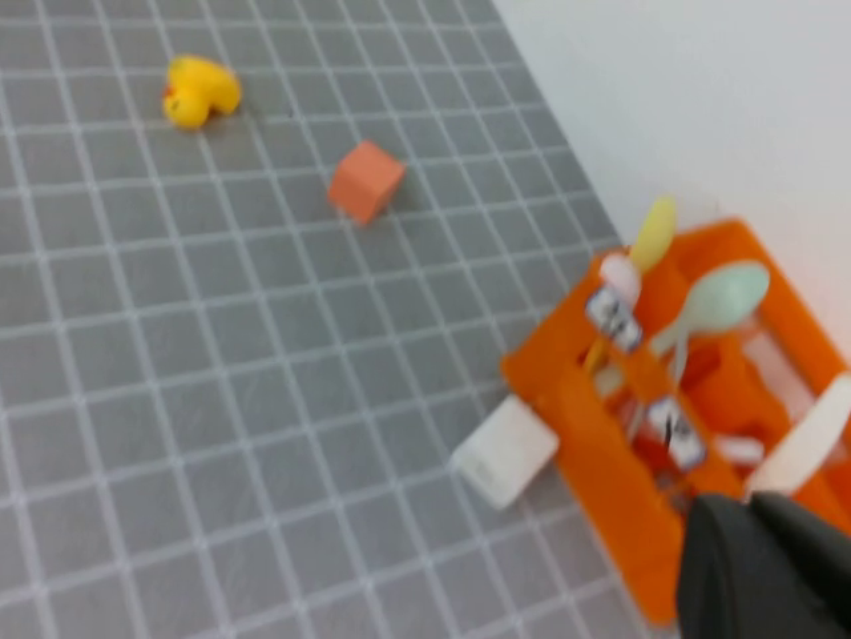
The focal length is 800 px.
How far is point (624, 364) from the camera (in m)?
0.46
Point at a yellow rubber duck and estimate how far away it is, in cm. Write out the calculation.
Location: (202, 87)
Opposite edges: (166, 88), (239, 100)
Apparent span = sqrt((239 - 166)^2 + (100 - 88)^2) = 74 px
Physical span ≈ 5.1 cm
Distance from the camera = focal length * physical span / apparent span = 800 * 5.1 / 74 = 55.1 cm
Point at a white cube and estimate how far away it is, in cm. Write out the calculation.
Location: (507, 451)
Opposite edges: (473, 487), (539, 419)
Apparent span = sqrt((539 - 473)^2 + (487 - 419)^2) = 95 px
Physical span ≈ 6.1 cm
Distance from the camera = focal length * physical span / apparent span = 800 * 6.1 / 95 = 51.4 cm
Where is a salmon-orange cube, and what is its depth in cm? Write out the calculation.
Location: (367, 176)
Opposite edges: (344, 210), (386, 152)
Apparent span = sqrt((386 - 344)^2 + (210 - 152)^2) = 72 px
Physical span ≈ 5.1 cm
Distance from the camera = focal length * physical span / apparent span = 800 * 5.1 / 72 = 56.7 cm
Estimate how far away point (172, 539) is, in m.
0.43
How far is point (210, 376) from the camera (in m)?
0.49
